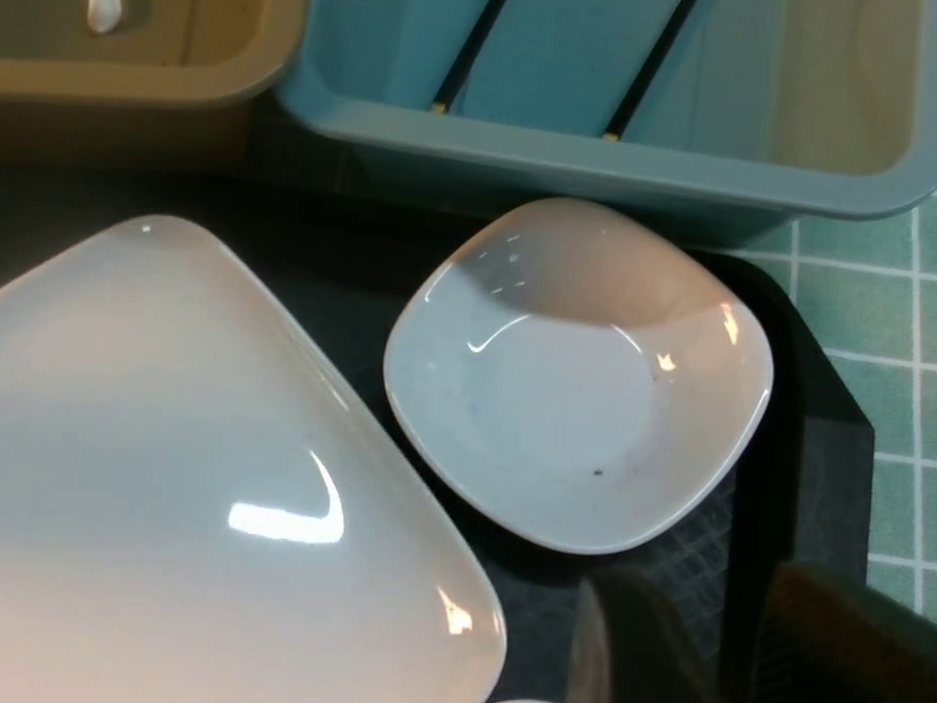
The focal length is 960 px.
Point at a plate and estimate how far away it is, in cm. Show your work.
Position in the image: (581, 354)
Edges: (441, 265), (710, 489)
Size in the image = √((710 − 441)² + (489 − 265)²) = 350 px
Real size ≈ 12.5 cm
Depth = focal length × real size ÷ size in the image = 960 × 12.5 ÷ 350 = 34.3 cm
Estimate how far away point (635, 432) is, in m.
0.366
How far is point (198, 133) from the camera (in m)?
0.371
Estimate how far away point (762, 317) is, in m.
0.378
